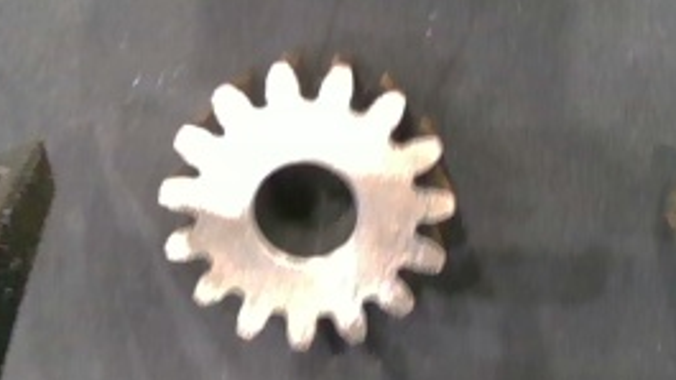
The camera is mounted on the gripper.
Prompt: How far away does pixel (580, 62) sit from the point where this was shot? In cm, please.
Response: Relative to the camera, pixel (580, 62) sits at a depth of 13.7 cm.

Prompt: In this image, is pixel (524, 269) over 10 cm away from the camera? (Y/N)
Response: Y.

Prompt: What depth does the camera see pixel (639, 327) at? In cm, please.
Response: The range from the camera to pixel (639, 327) is 14.8 cm.

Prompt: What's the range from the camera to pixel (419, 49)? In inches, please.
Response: From where the picture was taken, pixel (419, 49) is about 5.4 in away.

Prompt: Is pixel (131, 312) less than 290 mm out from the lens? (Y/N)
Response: Y.

